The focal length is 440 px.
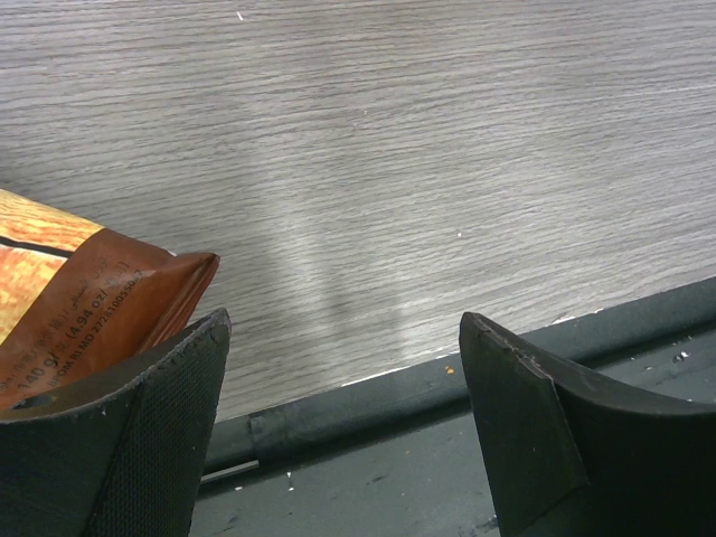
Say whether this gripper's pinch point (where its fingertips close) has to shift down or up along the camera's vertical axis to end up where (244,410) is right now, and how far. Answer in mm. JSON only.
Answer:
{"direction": "down", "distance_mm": 43}

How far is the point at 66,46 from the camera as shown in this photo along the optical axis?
17.6 centimetres

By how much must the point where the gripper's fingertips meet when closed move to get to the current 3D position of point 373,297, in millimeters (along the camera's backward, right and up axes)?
(-58, 10, 6)

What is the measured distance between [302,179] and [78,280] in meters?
0.10

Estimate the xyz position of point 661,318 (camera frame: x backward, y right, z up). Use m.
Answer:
(-0.259, 0.180, -0.028)

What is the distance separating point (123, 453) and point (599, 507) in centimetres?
8.3

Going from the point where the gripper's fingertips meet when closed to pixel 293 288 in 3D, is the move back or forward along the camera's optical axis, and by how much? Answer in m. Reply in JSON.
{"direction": "forward", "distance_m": 0.049}

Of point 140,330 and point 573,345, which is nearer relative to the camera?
point 140,330

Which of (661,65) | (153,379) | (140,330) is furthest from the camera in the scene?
(661,65)

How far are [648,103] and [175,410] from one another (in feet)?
0.95

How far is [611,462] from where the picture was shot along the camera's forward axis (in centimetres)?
6.6

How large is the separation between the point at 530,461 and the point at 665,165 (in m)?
0.24

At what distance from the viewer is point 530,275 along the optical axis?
230mm

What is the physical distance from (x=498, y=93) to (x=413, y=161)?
62 millimetres

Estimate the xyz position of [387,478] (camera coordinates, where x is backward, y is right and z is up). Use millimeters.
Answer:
(-208, 14, -99)

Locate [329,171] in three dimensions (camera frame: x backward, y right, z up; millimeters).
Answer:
(-203, -14, 46)

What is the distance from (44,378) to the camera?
4.81 inches

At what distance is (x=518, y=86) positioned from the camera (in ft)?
0.75

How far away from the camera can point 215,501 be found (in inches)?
7.40

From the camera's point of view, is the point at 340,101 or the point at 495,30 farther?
the point at 495,30

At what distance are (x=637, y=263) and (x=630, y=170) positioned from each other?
0.05 meters

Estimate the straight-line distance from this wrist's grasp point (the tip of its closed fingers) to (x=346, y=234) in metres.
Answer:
0.07

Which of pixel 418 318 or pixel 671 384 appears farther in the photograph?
pixel 671 384

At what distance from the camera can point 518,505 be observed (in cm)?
10.1

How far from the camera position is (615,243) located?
0.24 m

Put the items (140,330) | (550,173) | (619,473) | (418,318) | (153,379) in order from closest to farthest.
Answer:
(619,473) < (153,379) < (140,330) < (418,318) < (550,173)

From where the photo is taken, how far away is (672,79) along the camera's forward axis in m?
0.26
